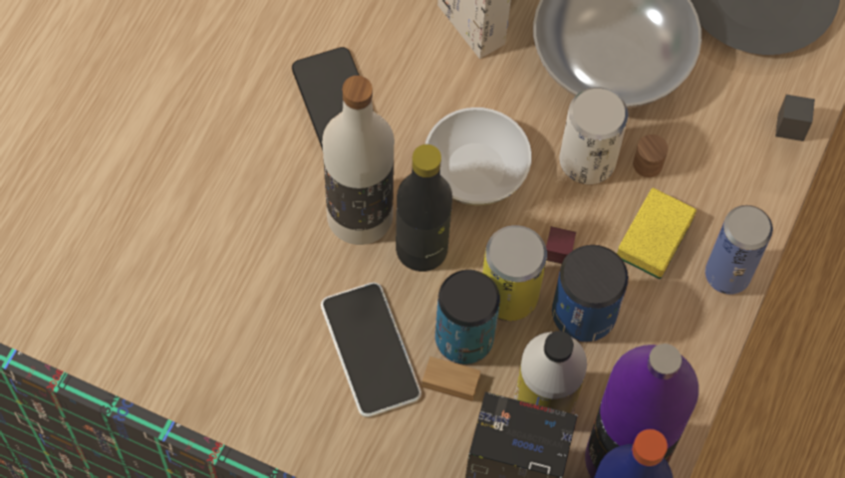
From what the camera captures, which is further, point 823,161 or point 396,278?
point 823,161

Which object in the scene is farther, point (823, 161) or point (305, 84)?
point (823, 161)

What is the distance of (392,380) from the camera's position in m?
2.056

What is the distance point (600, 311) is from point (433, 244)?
199mm

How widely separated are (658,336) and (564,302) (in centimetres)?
14.0

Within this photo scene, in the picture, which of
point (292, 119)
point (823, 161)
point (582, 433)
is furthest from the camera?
point (823, 161)

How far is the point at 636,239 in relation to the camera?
6.925 feet

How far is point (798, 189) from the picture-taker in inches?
85.52

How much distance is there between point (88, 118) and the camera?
2.190 metres

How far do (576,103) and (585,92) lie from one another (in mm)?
17

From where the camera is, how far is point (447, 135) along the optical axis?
7.124ft

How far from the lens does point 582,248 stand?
2.015 m

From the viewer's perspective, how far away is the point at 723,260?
2044 mm

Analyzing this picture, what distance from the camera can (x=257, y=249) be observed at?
2.126 m

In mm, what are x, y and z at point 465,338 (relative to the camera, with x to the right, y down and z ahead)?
(46, 106, 1996)

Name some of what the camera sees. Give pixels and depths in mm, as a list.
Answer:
- can (738,249): 2002 mm

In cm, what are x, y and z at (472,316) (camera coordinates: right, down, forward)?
(5.3, 8.1, 196.7)
